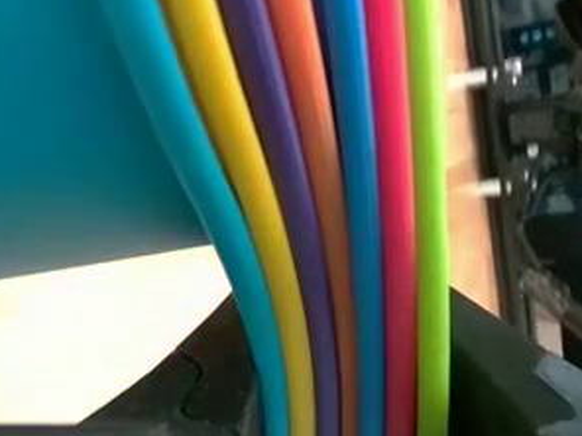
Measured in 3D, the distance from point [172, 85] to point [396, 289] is 3.3 centimetres.
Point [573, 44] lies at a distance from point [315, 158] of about 38.9 centimetres.
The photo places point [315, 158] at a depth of 6.7 centimetres.
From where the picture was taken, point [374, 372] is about 7.5 centimetres away.
